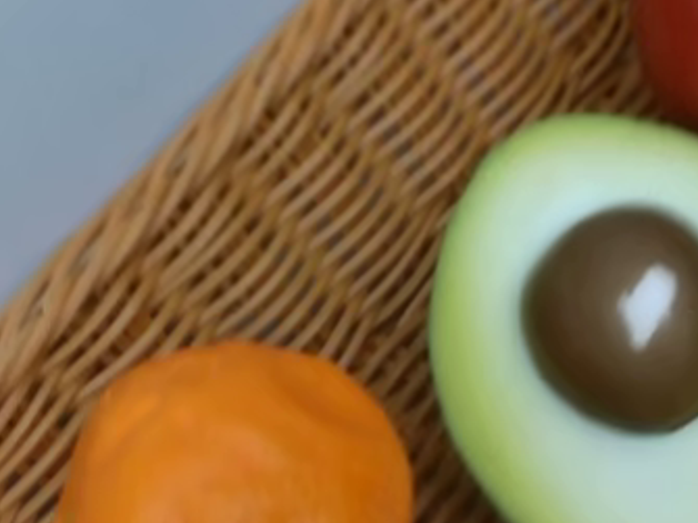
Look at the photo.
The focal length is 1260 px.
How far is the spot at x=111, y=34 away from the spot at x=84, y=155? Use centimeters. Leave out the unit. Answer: 2.3
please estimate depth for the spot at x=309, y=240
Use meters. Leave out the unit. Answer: 0.253
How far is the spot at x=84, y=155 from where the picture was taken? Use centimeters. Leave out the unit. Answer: 22.8
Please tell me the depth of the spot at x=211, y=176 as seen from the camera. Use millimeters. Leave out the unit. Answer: 236
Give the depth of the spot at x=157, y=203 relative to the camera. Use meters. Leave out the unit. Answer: 0.231
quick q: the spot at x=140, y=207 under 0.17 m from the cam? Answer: Nope.
